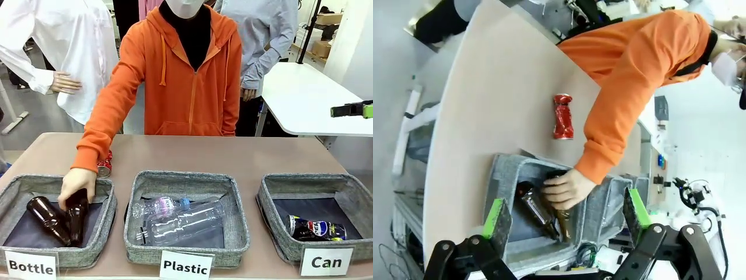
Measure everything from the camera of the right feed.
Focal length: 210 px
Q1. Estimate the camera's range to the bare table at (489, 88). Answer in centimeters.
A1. 42.1 centimeters

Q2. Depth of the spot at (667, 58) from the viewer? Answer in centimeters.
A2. 47.9 centimeters

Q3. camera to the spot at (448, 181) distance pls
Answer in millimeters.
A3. 342 millimeters

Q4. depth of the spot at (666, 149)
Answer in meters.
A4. 2.679 meters

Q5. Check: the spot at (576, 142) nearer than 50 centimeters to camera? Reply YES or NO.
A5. NO

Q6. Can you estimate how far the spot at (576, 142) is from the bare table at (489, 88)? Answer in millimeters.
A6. 349 millimeters

